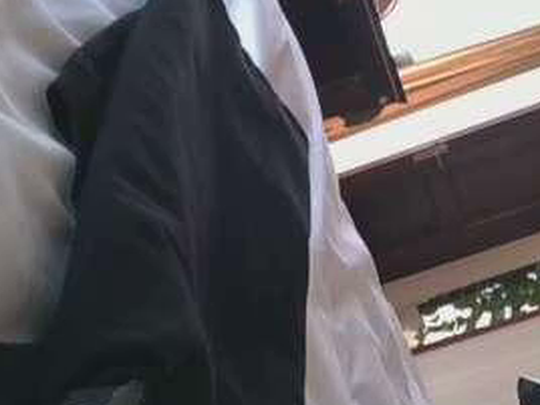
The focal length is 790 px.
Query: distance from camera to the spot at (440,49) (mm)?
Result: 5128 mm
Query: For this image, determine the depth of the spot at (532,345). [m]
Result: 4.519 m
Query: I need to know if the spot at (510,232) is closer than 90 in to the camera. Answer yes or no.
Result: No
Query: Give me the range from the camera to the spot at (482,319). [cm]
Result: 491.0 cm
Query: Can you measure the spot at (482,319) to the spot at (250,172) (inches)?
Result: 186.1 in
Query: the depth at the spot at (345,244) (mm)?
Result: 769 mm
